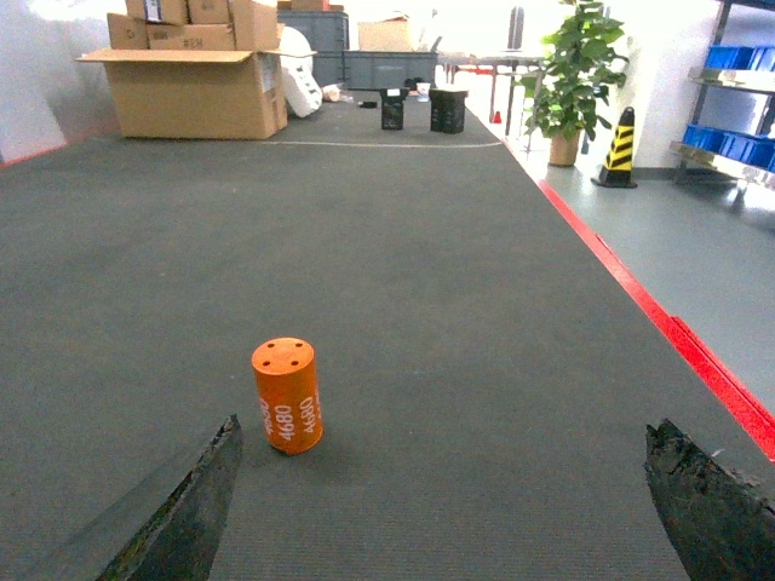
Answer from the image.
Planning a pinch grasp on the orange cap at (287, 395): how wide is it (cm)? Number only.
4.3

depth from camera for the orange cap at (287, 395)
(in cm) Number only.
34.1

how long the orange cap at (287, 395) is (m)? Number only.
0.089

